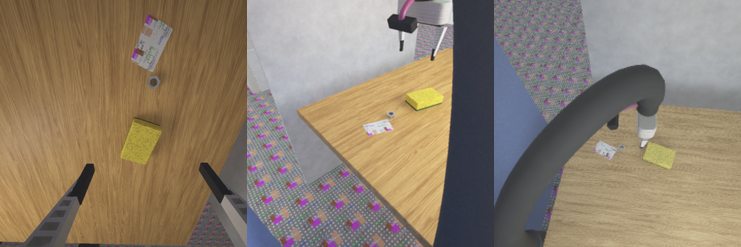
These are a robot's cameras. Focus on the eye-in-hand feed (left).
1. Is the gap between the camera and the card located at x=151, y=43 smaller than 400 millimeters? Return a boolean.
true
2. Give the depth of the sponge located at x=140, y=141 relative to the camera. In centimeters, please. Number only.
29.3
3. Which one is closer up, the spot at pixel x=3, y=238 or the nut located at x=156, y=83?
nut located at x=156, y=83
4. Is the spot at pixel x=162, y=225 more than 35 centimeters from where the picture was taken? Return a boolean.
true
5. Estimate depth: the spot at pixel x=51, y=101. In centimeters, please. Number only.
31.1
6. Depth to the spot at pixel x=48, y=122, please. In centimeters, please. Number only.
33.7
